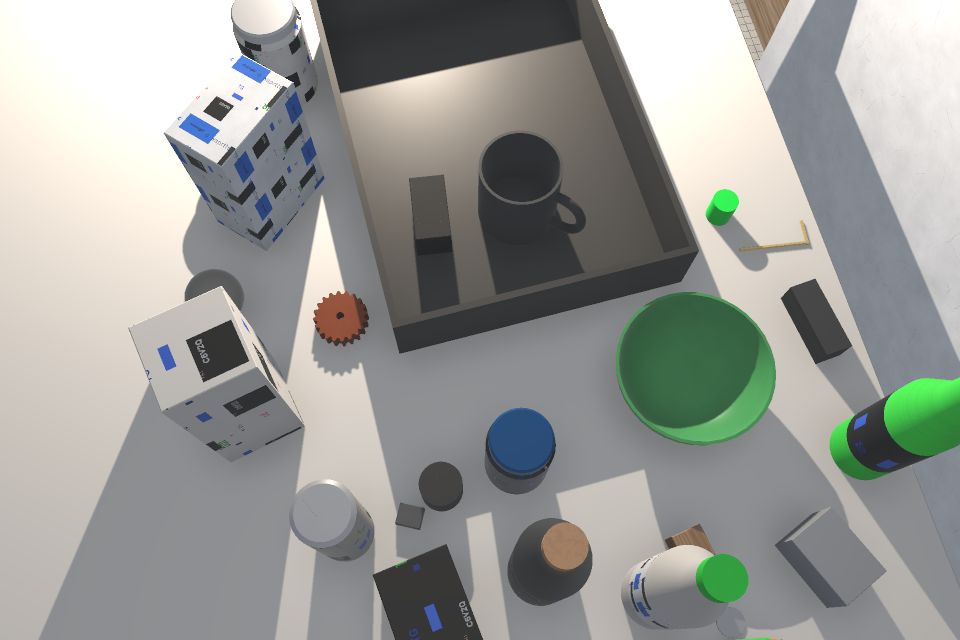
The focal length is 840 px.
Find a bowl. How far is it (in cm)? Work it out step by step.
Location: (695, 368)
Edge pixels: (616, 368), (775, 368)
Size in pixels = 775 − 616 = 159 px
Real size ≈ 14.6 cm
Distance from the camera = focal length × real size / size in pixels = 840 × 14.6 / 159 = 77.1 cm
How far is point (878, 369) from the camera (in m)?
1.451
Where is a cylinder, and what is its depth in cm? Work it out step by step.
Location: (722, 207)
Edge pixels: (712, 223), (731, 191)
Size in pixels = √((731 − 712)² + (223 − 191)²) = 37 px
Real size ≈ 3.9 cm
Distance from the camera = focal length × real size / size in pixels = 840 × 3.9 / 37 = 88.5 cm
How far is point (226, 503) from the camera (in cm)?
78.7
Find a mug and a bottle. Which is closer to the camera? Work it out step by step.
Mug: at (523, 179), depth ≈ 90.4 cm
Bottle: at (549, 562), depth ≈ 55.0 cm
Compare the depths: 55.0 < 90.4
Closer: bottle
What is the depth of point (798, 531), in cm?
74.9
